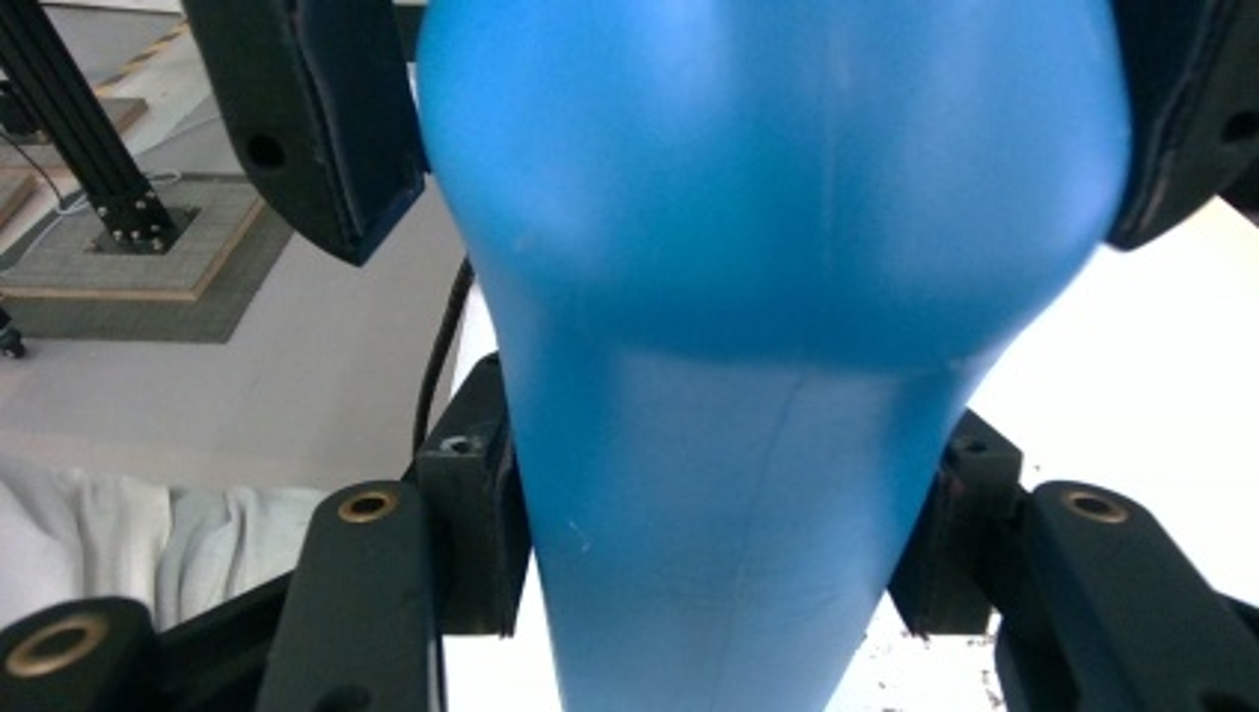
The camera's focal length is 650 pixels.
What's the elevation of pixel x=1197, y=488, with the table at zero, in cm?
Pixel x=1197, y=488 is 0.0 cm above the table.

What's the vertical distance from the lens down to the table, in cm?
The camera is 26.3 cm above the table.

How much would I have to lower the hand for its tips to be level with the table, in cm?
To bring its tips level with the table, the hand must descend 17.5 cm.

